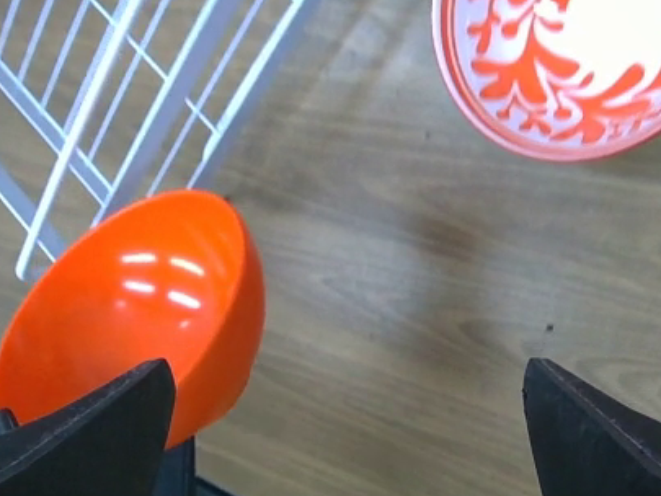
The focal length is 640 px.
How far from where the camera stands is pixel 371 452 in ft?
1.298

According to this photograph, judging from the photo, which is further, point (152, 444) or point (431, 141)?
point (431, 141)

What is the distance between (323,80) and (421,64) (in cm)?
6.1

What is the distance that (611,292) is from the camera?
0.305m

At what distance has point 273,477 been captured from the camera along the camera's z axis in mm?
443

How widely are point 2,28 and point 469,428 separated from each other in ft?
1.494

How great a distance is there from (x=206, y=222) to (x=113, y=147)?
249mm

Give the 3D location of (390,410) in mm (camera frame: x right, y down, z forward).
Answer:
(37, 99, 383)

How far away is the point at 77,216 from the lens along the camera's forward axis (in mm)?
505

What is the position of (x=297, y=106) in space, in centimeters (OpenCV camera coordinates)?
(-1.9, -8.2, 38.4)

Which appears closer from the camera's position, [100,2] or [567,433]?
[567,433]

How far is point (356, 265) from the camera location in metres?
0.380

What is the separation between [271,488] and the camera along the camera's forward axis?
44.6 cm

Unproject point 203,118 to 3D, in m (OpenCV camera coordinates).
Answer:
(-0.079, -0.081, 0.412)

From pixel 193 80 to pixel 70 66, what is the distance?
0.755 feet

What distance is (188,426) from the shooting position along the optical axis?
205 millimetres

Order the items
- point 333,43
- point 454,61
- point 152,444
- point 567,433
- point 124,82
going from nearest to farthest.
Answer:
point 567,433, point 152,444, point 454,61, point 333,43, point 124,82

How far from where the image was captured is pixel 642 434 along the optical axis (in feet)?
0.296

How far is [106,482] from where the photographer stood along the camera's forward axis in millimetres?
112

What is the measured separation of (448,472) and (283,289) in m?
0.152

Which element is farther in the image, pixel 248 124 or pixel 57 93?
pixel 57 93

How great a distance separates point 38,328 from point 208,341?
0.100 meters

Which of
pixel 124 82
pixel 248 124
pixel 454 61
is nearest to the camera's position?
pixel 454 61
